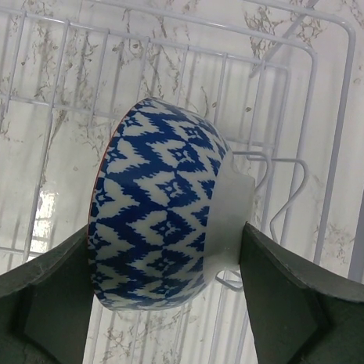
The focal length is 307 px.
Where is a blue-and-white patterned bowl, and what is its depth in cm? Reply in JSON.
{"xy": [160, 203], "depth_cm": 11.0}
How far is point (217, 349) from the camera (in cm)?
25.7
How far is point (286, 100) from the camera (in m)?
0.253
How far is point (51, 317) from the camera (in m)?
0.086
